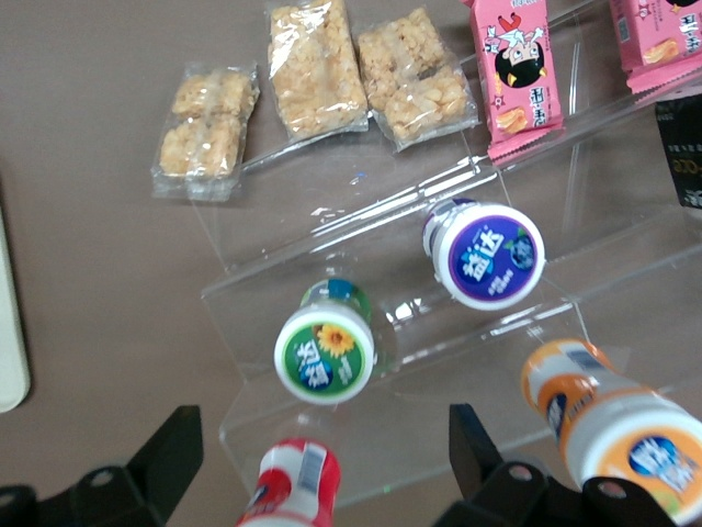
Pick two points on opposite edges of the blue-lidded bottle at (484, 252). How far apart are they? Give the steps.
Physical size: about 5.5 cm
Opposite edges: (484, 203), (484, 310)
Size in pixels = 310 - 203 = 107 px
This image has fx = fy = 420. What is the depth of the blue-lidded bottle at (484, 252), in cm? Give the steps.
Distance = focal length * physical size / size in pixels = 420 * 5.5 / 107 = 21.6 cm
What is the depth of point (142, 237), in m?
0.397
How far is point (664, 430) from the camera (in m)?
0.164
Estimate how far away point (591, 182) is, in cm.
37.1
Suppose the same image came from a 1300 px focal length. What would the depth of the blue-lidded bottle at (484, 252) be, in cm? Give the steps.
Distance = focal length * physical size / size in pixels = 1300 * 5.5 / 107 = 66.8 cm
